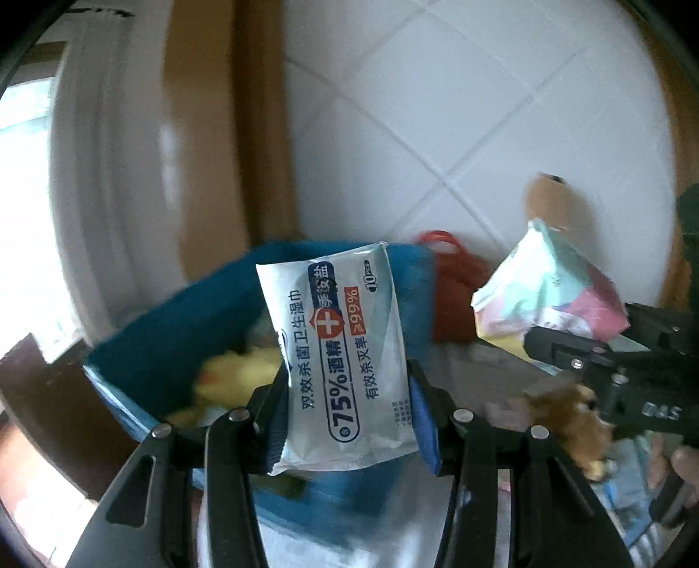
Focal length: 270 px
Input: Depth ordering question: the surface at x=140, y=292 in front of the blue fabric bin at x=175, y=332 relative to the camera? (Y/N)
Output: N
Input: Depth estimate for the surface at x=385, y=336, please.
Output: 11.7 centimeters
Input: Which of the surface at x=372, y=266 and the surface at x=123, y=301 is at the greater distance from the camera?
Output: The surface at x=123, y=301
Input: How far away from the viewer does the surface at x=384, y=140 sit?
Output: 64.8 centimeters
Input: Give me the depth of the surface at x=472, y=132.
Output: 58.4 centimeters
Input: Between the blue fabric bin at x=175, y=332 and the surface at x=181, y=249, how far is it?
Output: 47.3 centimeters
Input: How far away from the viewer does the surface at x=181, y=249 sit?
Output: 73.9 centimeters
Input: how far between the surface at x=385, y=336 and the surface at x=372, y=266
Output: 3.5 centimeters
